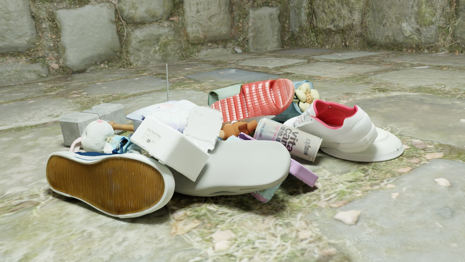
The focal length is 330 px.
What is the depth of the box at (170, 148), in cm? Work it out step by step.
Edges: (142, 120), (208, 158)
Physical span across the line of sight: about 13.0 cm
Span in the image = sqrt((208 - 142)^2 + (158 - 120)^2) = 76 px
Distance = focal length * physical span / span in the image = 330 * 13.0 / 76 = 56.4 cm
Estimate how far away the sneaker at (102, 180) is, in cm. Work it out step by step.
Edges: (47, 182), (174, 187)
Physical span across the line of sight: about 23.2 cm
Span in the image = sqrt((174 - 47)^2 + (187 - 182)^2) = 127 px
Distance = focal length * physical span / span in the image = 330 * 23.2 / 127 = 60.3 cm
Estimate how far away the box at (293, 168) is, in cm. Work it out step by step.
Edges: (226, 139), (313, 185)
Physical span across the line of sight: about 19.2 cm
Span in the image = sqrt((313 - 226)^2 + (185 - 139)^2) = 98 px
Distance = focal length * physical span / span in the image = 330 * 19.2 / 98 = 64.7 cm
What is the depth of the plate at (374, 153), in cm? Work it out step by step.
Edges: (320, 147), (403, 151)
Physical span across the line of sight: about 18.9 cm
Span in the image = sqrt((403 - 320)^2 + (151 - 147)^2) = 83 px
Distance = focal length * physical span / span in the image = 330 * 18.9 / 83 = 75.1 cm
